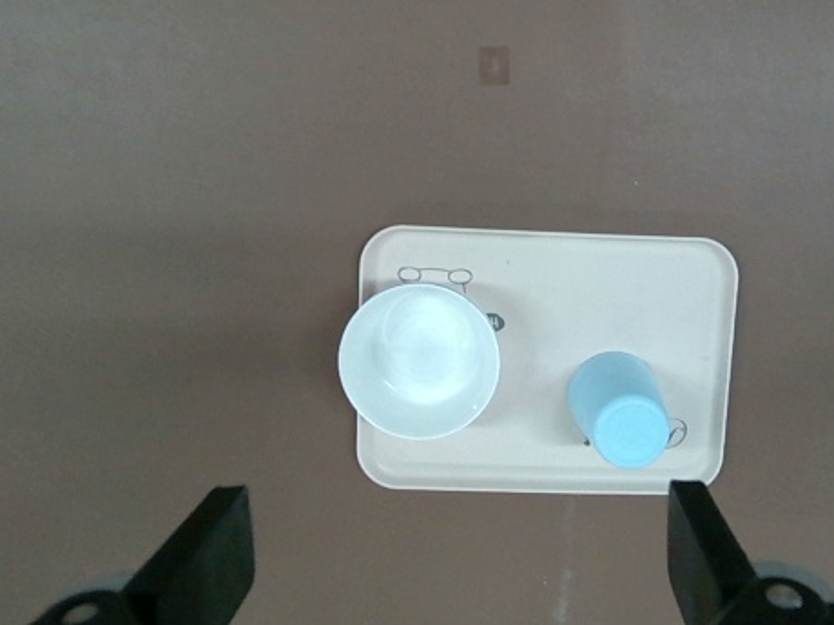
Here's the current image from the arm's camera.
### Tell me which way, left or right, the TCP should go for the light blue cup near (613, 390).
right

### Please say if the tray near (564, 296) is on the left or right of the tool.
right

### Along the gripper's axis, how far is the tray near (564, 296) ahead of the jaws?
around 410 mm

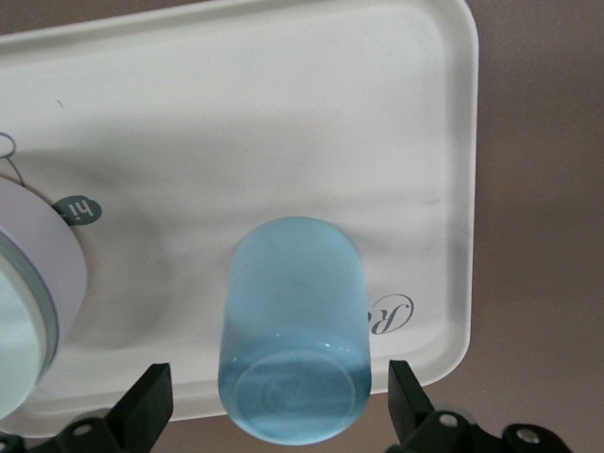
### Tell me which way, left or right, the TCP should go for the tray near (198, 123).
left

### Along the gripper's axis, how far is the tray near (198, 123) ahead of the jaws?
around 16 mm

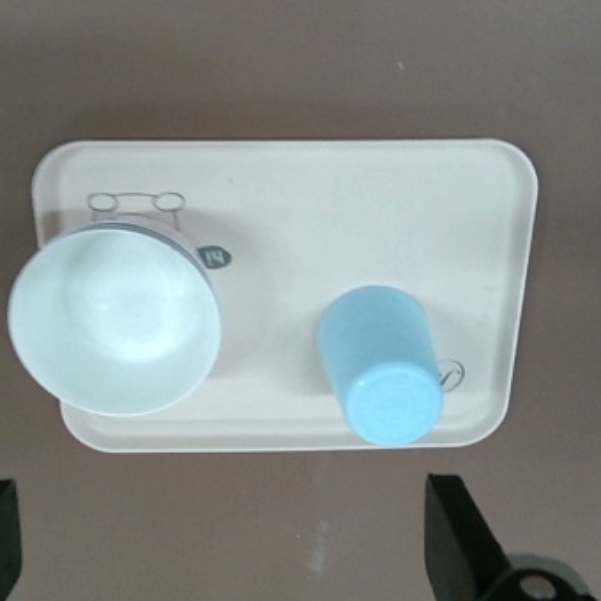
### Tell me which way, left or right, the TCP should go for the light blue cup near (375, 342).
right

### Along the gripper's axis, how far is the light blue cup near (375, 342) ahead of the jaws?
around 227 mm

